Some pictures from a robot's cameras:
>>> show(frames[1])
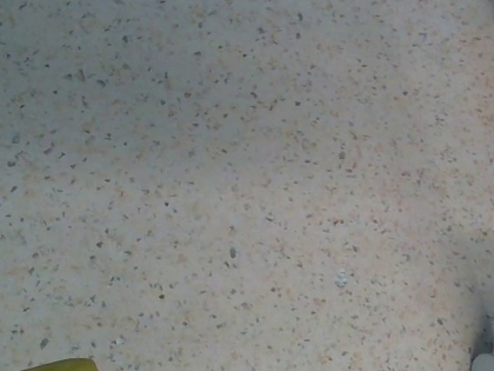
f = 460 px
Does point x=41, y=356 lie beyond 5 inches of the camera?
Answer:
yes
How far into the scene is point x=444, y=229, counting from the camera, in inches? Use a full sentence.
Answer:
In this image, the depth of point x=444, y=229 is roughly 10.8 inches.
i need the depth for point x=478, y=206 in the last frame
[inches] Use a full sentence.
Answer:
The distance between the camera and point x=478, y=206 in the last frame comes out to 11.2 inches.
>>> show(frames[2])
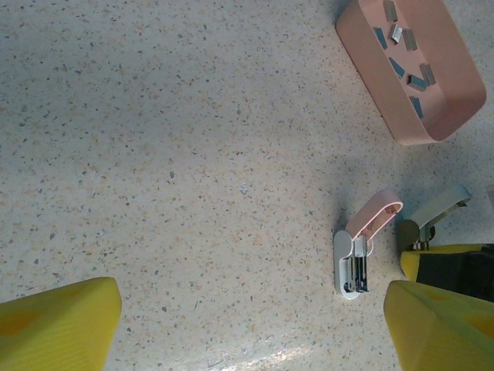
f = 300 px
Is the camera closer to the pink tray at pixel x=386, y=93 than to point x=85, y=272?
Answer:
no
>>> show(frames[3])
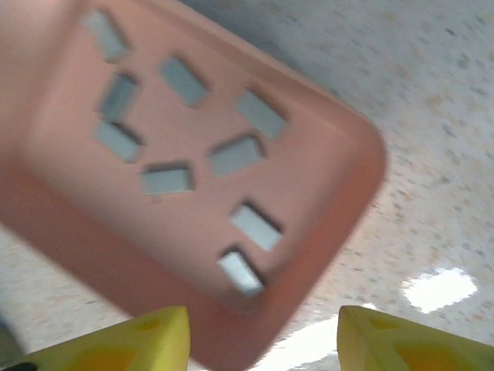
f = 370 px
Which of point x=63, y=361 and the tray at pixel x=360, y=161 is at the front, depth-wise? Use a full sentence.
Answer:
Looking at point x=63, y=361 and the tray at pixel x=360, y=161, what sits nearer the lens is point x=63, y=361.
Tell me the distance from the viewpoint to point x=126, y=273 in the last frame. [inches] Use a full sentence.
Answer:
The distance between the camera and point x=126, y=273 in the last frame comes out to 7.5 inches.
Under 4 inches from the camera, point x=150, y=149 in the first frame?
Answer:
no
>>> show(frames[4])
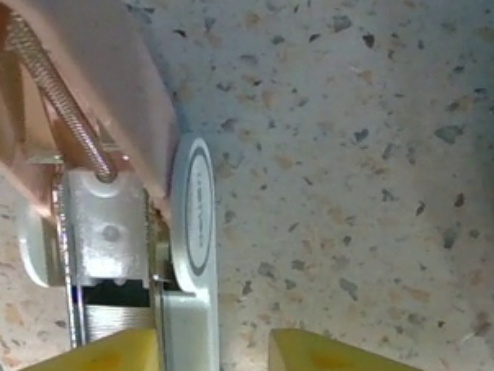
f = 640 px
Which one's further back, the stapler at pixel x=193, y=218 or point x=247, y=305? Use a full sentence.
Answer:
Of the stapler at pixel x=193, y=218 and point x=247, y=305, the camera is farther from point x=247, y=305.
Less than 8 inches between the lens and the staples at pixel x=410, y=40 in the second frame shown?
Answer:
no
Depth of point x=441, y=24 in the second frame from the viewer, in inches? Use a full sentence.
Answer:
The estimated depth of point x=441, y=24 in the second frame from the camera is 14.0 inches.
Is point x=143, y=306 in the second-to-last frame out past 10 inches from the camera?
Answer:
no
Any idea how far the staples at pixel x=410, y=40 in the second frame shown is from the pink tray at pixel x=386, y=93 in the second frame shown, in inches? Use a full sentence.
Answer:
The vector from the staples at pixel x=410, y=40 in the second frame shown to the pink tray at pixel x=386, y=93 in the second frame shown has a length of 4.5 inches.
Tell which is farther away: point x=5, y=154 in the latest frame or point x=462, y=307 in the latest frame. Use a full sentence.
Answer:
When point x=5, y=154 in the latest frame and point x=462, y=307 in the latest frame are compared by camera distance, the farther is point x=462, y=307 in the latest frame.
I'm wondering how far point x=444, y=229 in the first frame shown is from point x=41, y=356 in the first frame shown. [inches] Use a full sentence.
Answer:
In the real scene, point x=41, y=356 in the first frame shown and point x=444, y=229 in the first frame shown are separated by 9.1 inches, point to point.
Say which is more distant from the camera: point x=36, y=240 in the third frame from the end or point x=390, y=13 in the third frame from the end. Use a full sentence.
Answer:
Of point x=36, y=240 in the third frame from the end and point x=390, y=13 in the third frame from the end, the one farther from the camera is point x=390, y=13 in the third frame from the end.
